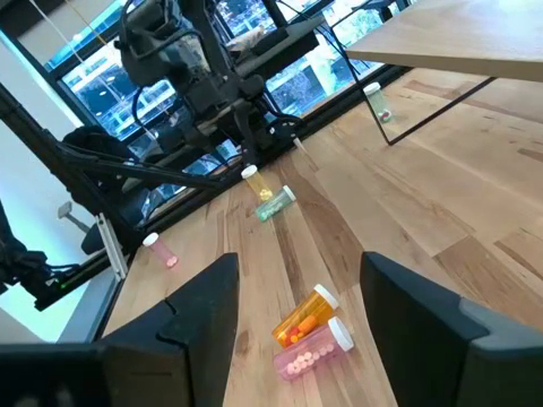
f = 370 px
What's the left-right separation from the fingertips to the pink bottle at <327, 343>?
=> About 3.6 centimeters to the right.
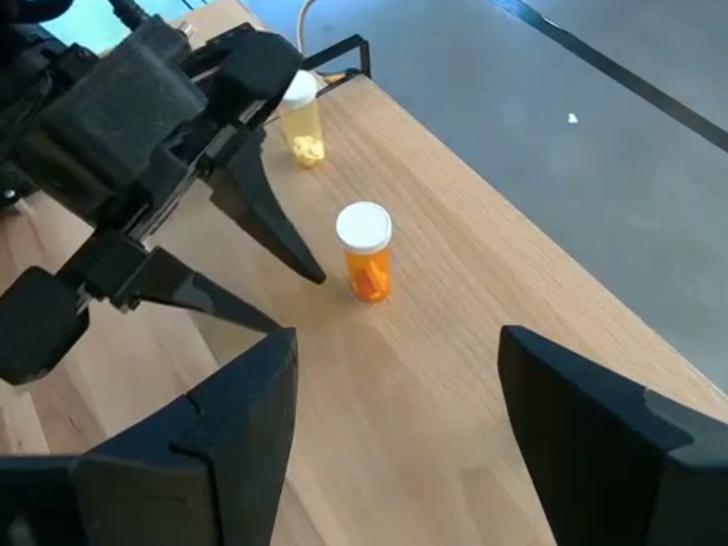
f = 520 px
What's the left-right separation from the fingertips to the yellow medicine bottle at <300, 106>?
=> About 4.6 centimeters to the left.
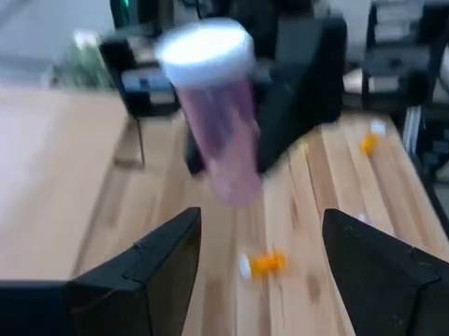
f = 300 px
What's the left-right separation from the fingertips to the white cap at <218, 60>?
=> About 1.7 centimeters to the left.
